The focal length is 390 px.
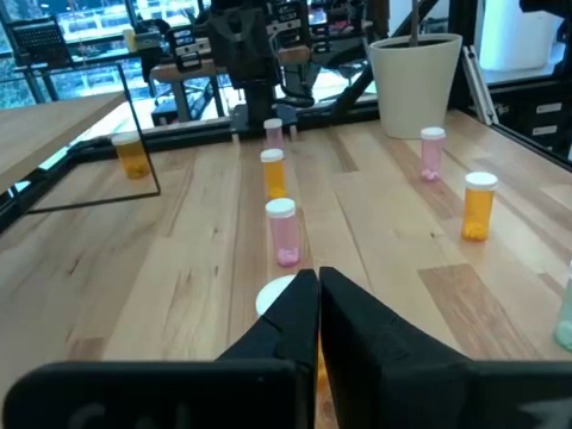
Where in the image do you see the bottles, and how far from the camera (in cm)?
[281, 230], 34.7 cm

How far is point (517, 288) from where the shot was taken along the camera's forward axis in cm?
30.6

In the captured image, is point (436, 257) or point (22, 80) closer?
point (436, 257)

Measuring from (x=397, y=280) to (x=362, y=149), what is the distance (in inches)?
12.61

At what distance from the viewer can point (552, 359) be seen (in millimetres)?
248

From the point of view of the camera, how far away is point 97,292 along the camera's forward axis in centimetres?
36.7

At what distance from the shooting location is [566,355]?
0.818 feet

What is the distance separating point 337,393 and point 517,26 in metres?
4.653

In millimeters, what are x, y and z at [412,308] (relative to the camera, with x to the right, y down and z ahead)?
(99, 73, 302)

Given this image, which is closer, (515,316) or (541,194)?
(515,316)

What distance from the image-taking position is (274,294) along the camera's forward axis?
0.233m

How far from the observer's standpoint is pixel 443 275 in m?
0.331

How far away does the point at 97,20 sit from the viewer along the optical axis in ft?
11.239

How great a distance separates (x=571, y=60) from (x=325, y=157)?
0.536m

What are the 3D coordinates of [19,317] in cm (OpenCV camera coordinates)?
(-24.7, 9.6, 34.9)

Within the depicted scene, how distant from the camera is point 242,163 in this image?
2.039ft

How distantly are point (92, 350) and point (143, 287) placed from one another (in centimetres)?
7.7

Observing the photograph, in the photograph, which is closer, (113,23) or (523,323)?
(523,323)
